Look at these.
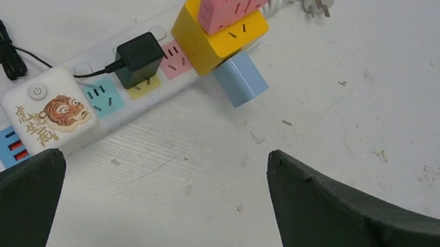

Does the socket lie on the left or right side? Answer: left
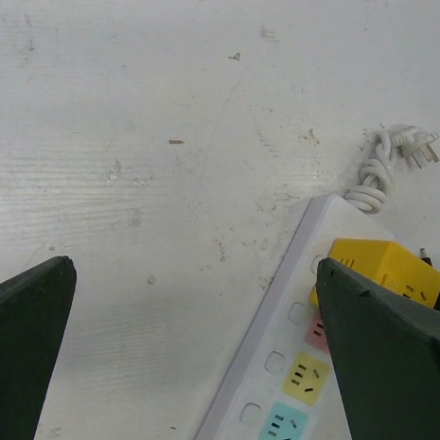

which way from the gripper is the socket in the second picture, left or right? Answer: right
